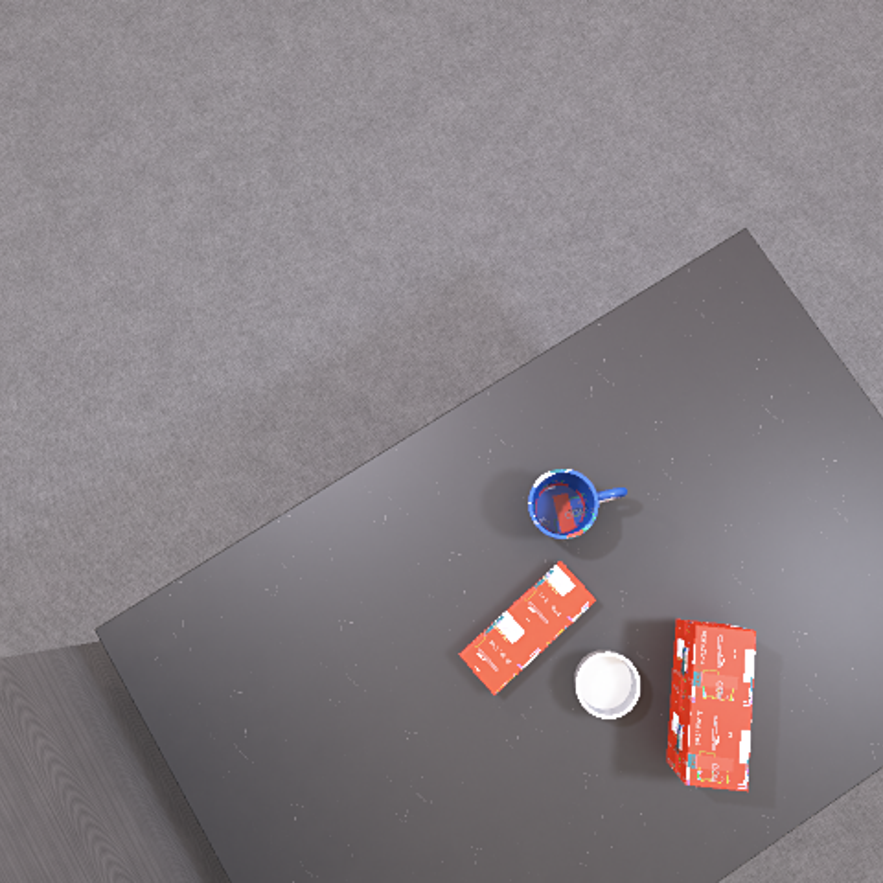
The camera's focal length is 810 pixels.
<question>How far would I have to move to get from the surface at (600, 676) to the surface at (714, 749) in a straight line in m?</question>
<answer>0.162</answer>
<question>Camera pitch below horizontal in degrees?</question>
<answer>80</answer>
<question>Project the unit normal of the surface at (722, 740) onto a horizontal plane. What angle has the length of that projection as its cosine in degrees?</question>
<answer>90</answer>
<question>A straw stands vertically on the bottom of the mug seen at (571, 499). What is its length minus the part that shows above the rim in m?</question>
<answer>0.079</answer>
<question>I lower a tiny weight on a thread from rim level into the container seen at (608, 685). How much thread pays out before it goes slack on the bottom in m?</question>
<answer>0.038</answer>
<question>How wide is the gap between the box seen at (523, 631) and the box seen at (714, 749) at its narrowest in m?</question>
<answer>0.102</answer>
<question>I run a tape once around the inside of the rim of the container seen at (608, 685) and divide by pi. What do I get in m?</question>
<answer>0.067</answer>
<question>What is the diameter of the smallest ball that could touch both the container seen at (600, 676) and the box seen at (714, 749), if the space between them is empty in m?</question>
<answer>0.044</answer>
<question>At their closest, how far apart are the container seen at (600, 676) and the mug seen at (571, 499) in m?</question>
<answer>0.137</answer>
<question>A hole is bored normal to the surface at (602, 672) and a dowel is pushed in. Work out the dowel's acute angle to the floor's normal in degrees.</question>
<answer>0</answer>
